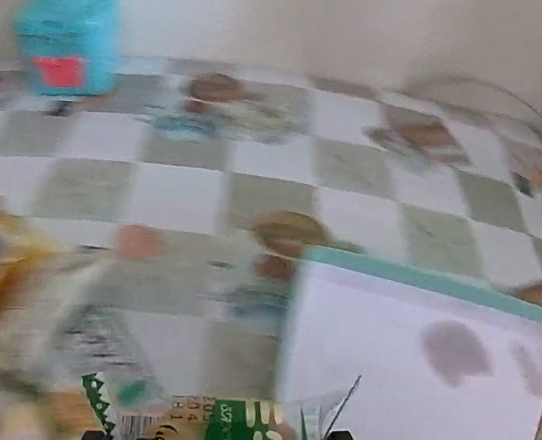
range to pixel [146, 128]:
37 centimeters
range to pixel [280, 30]:
42 centimeters
range to pixel [252, 11]:
41 centimeters
